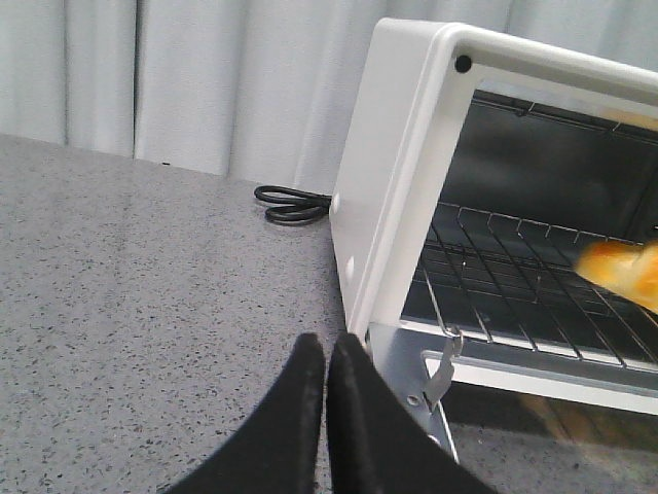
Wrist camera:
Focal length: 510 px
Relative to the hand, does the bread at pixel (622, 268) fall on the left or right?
Right
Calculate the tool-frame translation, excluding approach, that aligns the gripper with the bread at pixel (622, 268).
17.4 cm to the right; 5.6 cm down
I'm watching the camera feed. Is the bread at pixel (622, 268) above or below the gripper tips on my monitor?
Above
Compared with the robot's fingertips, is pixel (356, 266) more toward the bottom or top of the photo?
Top
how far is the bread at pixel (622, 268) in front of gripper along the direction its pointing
Approximately 17.3 cm
